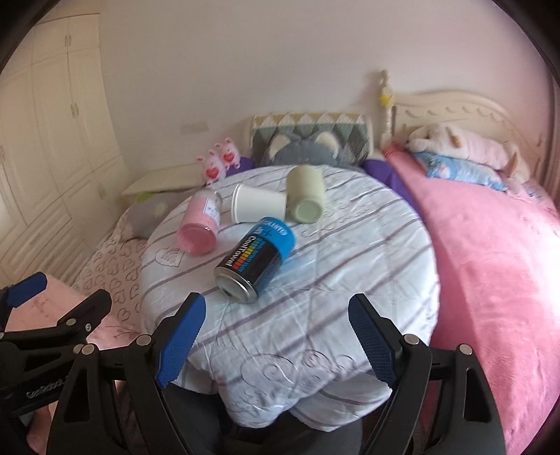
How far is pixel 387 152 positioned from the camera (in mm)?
1083

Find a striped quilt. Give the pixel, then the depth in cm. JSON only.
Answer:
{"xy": [350, 265], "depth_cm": 29.1}

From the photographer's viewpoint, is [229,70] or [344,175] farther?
[229,70]

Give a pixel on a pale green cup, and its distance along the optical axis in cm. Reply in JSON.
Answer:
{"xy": [305, 197], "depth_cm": 35.1}

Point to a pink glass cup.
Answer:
(201, 225)

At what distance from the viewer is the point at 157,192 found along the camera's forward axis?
1.316 meters

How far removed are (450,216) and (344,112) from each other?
0.882 meters

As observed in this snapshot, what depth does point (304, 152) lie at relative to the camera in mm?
999

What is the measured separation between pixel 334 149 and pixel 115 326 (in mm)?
1215

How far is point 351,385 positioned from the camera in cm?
24.1

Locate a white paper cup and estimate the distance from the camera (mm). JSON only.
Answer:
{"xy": [257, 208], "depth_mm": 369}

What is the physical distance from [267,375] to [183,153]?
1.728m

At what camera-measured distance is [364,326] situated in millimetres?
92

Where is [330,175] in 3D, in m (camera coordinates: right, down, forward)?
(0.142, -0.166, 0.529)

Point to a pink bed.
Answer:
(496, 252)

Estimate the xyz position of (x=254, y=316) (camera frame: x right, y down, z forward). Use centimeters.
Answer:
(-2.5, 9.2, 24.9)

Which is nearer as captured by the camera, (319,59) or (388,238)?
(388,238)

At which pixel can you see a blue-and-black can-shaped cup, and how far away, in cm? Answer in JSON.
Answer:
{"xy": [257, 253], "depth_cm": 25.5}

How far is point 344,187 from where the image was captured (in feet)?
1.563

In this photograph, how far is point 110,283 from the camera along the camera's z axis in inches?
35.33

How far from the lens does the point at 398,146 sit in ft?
3.600

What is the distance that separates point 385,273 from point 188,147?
166.4 centimetres
